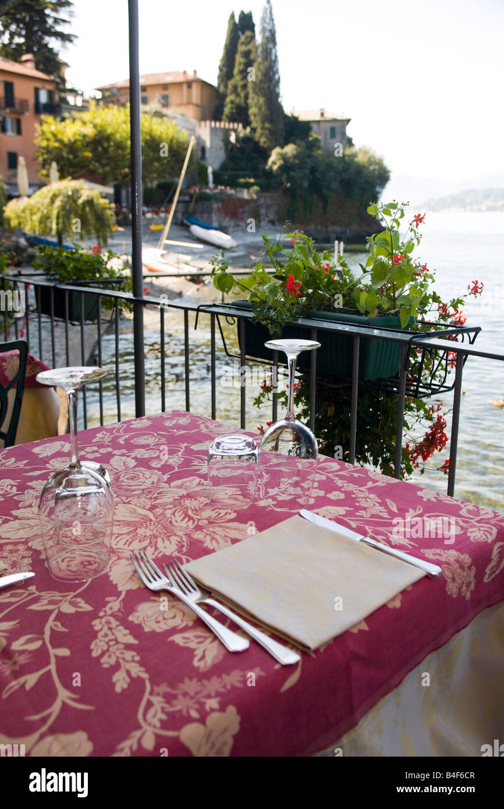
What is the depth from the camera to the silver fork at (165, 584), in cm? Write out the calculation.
Edge pixels: (130, 555), (243, 652)
Physical size across the view ≈ 17.6 cm
Size in pixels = √((243 - 130)² + (652 - 555)²) = 149 px
Focal length ≈ 610 px
Depth = focal length · physical size / size in pixels = 610 · 17.6 / 149 = 72.1 cm
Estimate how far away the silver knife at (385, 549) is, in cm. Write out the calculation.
Edge pixels: (299, 510), (440, 575)
Physical size across the view ≈ 21.2 cm
Size in pixels = √((440 - 299)² + (575 - 510)²) = 155 px
Depth = focal length · physical size / size in pixels = 610 · 21.2 / 155 = 83.4 cm
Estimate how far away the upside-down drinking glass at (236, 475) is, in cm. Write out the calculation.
Edge pixels: (233, 433), (233, 508)
Physical size across the view ≈ 12.5 cm
Size in pixels = 508 - 433 = 75 px
Depth = focal length · physical size / size in pixels = 610 · 12.5 / 75 = 101.7 cm
